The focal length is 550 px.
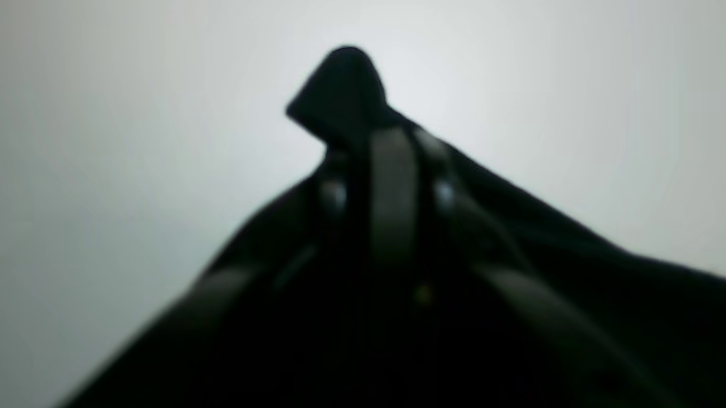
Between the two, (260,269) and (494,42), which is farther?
(494,42)

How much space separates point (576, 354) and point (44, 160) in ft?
0.54

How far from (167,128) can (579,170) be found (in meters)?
0.14

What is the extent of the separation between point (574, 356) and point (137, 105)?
0.16 m

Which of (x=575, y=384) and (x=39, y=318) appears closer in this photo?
(x=575, y=384)

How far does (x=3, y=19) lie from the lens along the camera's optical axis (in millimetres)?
184

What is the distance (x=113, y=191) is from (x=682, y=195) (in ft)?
0.63

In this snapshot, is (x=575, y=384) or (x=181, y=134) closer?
(x=575, y=384)

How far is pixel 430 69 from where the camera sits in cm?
20.0

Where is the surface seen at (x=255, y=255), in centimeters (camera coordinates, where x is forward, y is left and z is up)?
(8.8, 1.7, -0.8)

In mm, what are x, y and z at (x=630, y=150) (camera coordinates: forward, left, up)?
(200, -97, 20)

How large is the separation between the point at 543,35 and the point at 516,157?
2.08 inches

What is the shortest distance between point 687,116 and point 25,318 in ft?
0.77

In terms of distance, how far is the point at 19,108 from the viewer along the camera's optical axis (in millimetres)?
176

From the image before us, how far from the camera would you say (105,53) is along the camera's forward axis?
185mm

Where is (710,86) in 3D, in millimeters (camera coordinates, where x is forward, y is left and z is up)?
(212, -135, 46)

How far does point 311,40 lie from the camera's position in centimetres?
19.6

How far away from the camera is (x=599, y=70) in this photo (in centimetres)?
20.8

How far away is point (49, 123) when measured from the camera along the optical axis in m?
0.17

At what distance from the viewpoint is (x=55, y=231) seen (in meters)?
0.17

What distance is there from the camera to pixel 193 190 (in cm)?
17.4
